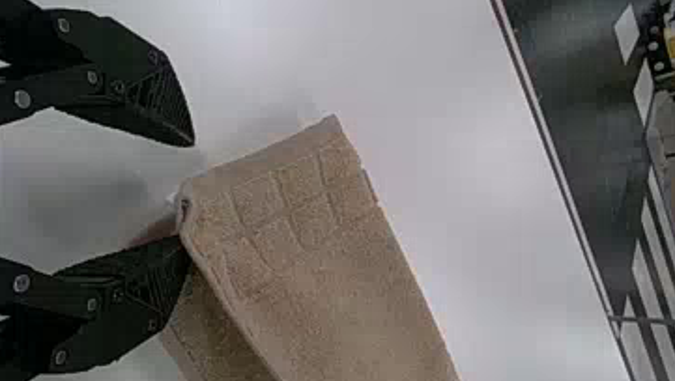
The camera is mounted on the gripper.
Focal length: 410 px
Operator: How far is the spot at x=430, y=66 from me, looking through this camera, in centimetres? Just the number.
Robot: 42.4
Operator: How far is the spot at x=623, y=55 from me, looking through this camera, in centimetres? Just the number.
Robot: 557.0
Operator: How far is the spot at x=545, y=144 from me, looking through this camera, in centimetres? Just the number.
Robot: 290.1
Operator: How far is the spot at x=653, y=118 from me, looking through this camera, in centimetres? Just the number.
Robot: 612.4
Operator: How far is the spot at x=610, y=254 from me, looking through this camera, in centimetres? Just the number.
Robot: 356.4
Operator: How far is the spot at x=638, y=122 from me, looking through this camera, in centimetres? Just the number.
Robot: 552.5
